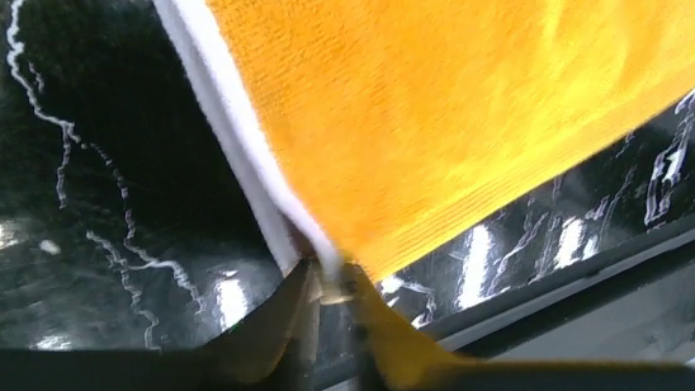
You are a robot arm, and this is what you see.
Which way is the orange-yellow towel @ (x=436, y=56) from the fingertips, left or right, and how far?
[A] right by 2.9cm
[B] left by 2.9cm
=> A
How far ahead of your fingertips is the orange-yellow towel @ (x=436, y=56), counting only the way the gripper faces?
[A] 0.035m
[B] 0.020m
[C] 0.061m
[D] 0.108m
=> A
